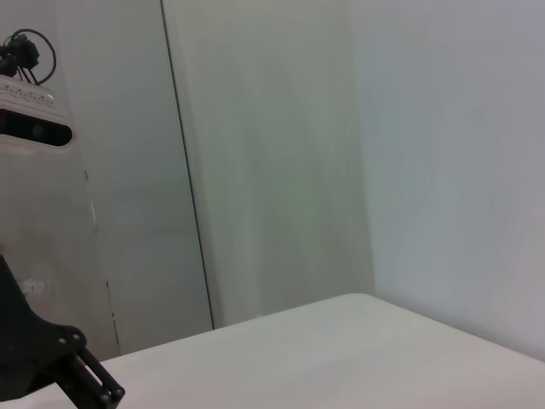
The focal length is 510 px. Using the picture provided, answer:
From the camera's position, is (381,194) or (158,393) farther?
(381,194)

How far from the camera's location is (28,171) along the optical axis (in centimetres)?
155.9

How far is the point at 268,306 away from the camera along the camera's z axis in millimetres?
1348

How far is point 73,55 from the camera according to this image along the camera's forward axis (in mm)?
1575

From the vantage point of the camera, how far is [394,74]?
63.6cm

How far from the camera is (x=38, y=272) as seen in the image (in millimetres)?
1604

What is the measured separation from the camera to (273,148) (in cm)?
118.5

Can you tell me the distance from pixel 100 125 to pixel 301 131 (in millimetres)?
816

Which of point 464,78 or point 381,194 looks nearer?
point 464,78

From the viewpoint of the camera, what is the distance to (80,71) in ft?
5.199

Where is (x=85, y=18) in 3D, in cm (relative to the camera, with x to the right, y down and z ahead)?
(-58.4, -57.1, 158.1)

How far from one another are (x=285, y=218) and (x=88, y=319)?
85.0 cm

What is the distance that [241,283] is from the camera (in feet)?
4.876

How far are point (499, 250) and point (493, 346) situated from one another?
112 mm

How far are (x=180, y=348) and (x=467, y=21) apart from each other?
1.682 ft

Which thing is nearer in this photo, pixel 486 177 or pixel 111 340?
pixel 486 177

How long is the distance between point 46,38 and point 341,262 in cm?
113.8

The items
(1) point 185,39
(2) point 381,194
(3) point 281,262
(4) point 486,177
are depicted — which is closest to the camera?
(4) point 486,177

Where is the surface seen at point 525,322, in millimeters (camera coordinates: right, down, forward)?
(257, 121, 540)

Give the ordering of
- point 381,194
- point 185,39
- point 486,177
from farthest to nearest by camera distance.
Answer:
point 185,39 > point 381,194 > point 486,177

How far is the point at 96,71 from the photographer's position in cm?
160.1

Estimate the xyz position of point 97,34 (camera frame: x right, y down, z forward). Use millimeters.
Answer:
(-554, -527, 1596)

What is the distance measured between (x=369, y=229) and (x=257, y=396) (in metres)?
0.306
